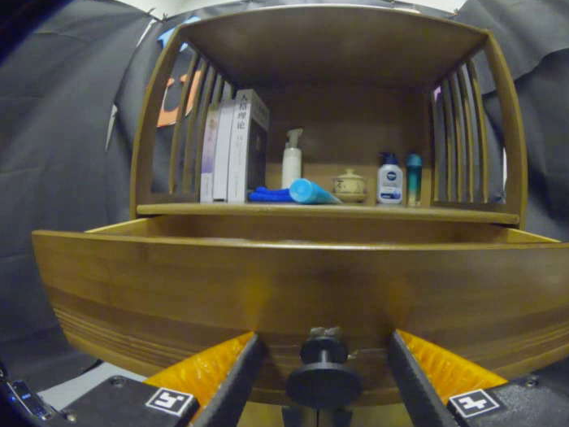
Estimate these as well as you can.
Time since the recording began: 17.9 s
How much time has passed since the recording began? 17.9 s
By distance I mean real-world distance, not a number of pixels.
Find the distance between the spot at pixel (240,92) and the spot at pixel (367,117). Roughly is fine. 0.32m
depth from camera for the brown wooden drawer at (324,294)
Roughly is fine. 0.13m
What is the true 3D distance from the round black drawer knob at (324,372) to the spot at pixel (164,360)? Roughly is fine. 0.14m
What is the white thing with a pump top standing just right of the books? It is a pump dispenser bottle.
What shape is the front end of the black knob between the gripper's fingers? Round, like a disc
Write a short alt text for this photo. Gripper facing a wooden cabinet with toiletries and books
